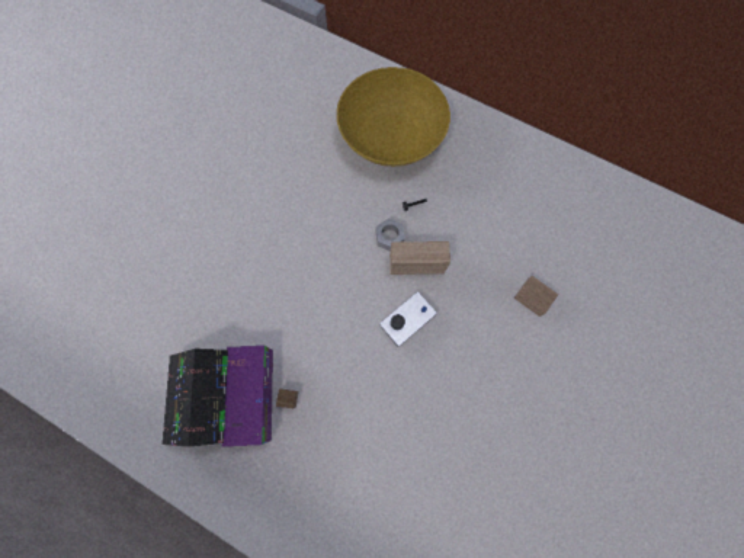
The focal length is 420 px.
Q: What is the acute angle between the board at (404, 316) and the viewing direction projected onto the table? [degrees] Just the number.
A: 49
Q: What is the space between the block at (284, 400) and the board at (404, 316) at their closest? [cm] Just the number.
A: 13.7
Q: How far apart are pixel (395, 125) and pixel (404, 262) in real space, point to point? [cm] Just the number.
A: 24.8
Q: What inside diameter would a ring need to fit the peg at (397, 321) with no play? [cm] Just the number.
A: 2.0
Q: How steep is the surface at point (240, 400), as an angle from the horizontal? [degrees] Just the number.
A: 0
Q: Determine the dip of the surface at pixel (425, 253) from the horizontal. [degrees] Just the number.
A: 0
